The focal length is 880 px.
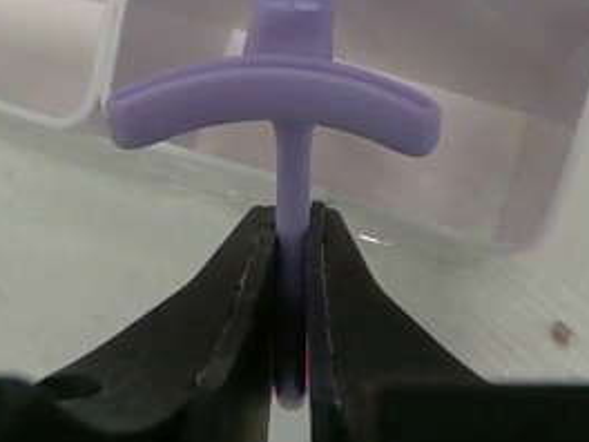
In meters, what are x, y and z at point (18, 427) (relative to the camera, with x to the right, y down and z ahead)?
(-0.011, 0.008, 0.035)

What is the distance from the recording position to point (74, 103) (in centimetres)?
25.7

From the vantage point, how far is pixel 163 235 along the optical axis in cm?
25.1

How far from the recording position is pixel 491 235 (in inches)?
9.30

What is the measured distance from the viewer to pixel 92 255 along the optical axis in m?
0.253

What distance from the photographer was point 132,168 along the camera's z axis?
0.827 feet

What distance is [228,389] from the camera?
0.080m

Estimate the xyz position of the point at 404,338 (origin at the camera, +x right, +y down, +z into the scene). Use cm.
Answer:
(1.1, 1.2, 9.1)

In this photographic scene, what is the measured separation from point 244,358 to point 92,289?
16.9 cm

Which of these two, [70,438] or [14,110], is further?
[14,110]

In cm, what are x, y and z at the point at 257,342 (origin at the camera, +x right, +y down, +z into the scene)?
(-0.4, 1.3, 9.9)

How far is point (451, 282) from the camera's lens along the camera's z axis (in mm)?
238

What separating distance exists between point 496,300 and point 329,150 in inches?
2.40

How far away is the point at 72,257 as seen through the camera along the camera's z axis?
0.253 metres

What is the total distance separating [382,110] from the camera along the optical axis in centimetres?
11.3

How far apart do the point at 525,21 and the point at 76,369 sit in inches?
4.87

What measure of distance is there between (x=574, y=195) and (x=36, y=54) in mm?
161

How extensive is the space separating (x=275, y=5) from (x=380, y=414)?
0.329ft

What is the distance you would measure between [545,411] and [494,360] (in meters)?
0.207
